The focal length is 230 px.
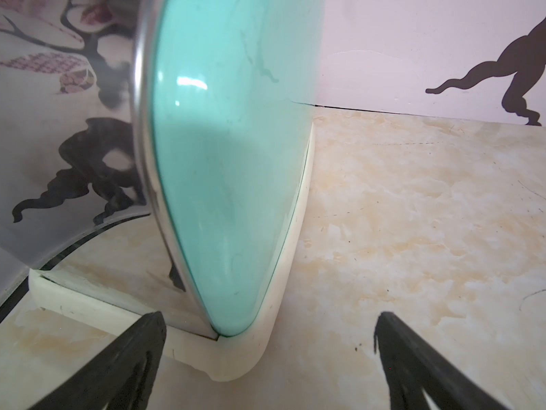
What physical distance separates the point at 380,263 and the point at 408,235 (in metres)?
0.046

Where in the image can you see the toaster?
[226, 178]

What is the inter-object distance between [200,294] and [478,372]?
18.8 cm

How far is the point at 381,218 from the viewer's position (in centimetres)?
23.8

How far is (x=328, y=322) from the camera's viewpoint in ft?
0.571

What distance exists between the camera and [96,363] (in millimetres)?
66

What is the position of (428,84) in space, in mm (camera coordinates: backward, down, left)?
(-379, -187, -255)

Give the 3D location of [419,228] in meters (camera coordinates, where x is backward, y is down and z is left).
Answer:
(-0.232, 0.021, -0.143)

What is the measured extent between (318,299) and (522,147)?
37.3 cm

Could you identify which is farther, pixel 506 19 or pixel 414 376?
pixel 506 19

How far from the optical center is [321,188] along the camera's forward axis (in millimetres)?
263

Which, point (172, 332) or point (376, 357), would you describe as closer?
point (172, 332)

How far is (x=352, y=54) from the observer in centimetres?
36.9

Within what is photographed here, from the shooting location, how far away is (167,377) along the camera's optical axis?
149mm

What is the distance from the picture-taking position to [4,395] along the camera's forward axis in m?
0.139

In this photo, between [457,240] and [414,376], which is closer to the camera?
[414,376]

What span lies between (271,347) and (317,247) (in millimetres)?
87

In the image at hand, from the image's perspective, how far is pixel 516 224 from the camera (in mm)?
239
